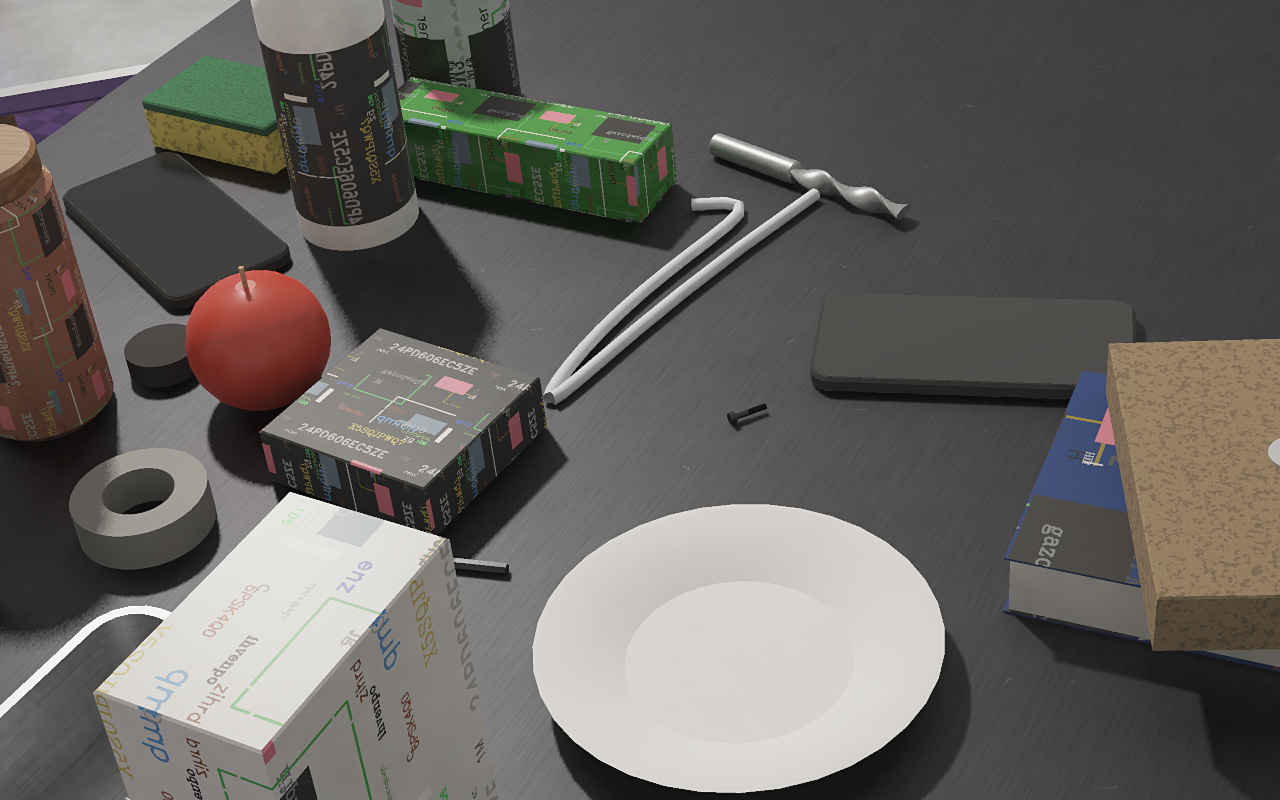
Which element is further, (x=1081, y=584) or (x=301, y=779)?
(x=1081, y=584)

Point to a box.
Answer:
(537, 150)

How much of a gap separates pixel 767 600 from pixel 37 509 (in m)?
0.340

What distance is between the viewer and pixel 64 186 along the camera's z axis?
1.162m

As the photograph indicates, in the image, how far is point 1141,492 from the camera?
0.786 m

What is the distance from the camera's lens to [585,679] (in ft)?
2.609

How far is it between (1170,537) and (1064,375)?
0.574 ft

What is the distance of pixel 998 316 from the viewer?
0.969 m

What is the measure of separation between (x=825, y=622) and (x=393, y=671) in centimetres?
25.6

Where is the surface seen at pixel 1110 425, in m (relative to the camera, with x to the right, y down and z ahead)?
(0.198, 0.011, 0.864)

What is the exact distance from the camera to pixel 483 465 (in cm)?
90.5

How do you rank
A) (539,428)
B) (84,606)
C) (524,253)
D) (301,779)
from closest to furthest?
(301,779), (84,606), (539,428), (524,253)

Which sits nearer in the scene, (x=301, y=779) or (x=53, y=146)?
(x=301, y=779)

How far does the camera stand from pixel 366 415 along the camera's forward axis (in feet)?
2.999

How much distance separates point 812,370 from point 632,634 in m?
0.185

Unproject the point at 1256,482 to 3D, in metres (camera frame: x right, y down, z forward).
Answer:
(0.236, 0.032, 0.785)

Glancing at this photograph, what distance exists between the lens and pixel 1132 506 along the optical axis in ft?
2.631

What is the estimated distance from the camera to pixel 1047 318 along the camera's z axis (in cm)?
96.4
